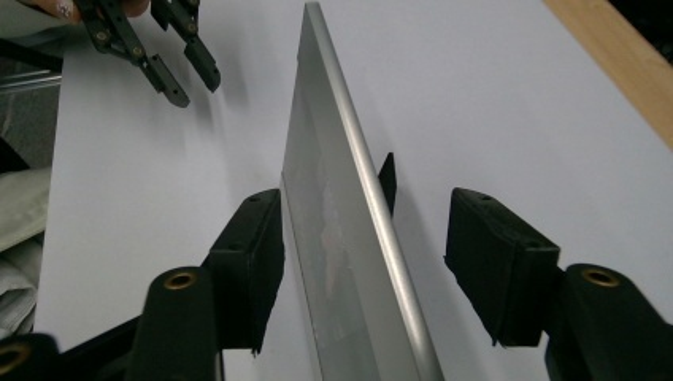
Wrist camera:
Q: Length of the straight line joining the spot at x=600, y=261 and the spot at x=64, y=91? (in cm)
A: 47.3
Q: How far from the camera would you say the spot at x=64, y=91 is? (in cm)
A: 31.9
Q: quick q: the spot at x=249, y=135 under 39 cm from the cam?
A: Yes.
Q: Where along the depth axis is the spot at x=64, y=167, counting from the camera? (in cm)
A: 28.3
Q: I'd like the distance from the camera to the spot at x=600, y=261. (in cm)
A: 24.8
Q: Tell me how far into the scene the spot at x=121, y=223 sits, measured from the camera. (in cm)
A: 26.1
